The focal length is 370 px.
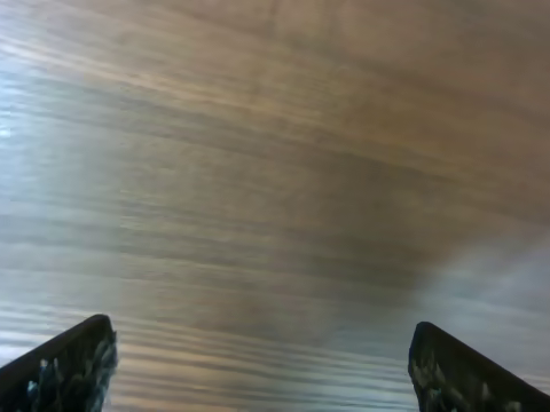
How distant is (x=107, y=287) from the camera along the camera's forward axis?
200 mm

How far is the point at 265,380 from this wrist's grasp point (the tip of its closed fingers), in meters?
0.149

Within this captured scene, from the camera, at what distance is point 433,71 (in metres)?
0.241

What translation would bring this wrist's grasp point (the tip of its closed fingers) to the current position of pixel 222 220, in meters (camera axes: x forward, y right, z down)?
(0.118, -0.027, -0.026)

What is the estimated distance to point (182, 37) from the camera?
0.201 meters

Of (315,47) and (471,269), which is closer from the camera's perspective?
(315,47)

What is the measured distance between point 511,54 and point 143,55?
0.787 feet

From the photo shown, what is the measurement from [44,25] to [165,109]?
0.234 feet

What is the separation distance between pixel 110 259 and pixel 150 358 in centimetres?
6.1

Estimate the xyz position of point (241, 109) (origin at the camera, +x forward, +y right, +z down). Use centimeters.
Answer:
(21.2, -1.9, -5.5)

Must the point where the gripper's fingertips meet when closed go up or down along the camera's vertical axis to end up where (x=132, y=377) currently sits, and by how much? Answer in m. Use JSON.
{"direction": "down", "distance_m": 0.062}

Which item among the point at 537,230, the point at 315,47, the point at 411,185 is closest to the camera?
the point at 315,47

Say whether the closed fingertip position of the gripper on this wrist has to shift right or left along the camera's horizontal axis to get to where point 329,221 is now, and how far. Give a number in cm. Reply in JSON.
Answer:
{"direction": "right", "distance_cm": 3.6}

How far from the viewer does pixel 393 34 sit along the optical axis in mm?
232

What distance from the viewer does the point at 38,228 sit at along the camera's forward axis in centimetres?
18.9

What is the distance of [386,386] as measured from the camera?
0.808ft

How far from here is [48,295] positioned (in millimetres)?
193

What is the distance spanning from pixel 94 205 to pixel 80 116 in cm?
4.7

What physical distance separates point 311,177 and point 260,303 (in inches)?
3.19

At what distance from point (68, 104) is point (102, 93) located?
0.018 m

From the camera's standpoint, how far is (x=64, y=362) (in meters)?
0.072

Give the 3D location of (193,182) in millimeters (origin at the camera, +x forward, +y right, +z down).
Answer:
(208, -46, -13)

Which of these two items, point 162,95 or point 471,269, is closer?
point 162,95

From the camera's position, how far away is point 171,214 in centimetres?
20.6

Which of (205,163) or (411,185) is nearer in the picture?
(205,163)

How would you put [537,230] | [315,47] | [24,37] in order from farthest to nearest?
[537,230] > [315,47] > [24,37]

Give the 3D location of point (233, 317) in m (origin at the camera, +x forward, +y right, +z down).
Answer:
(0.218, -0.025, 0.066)
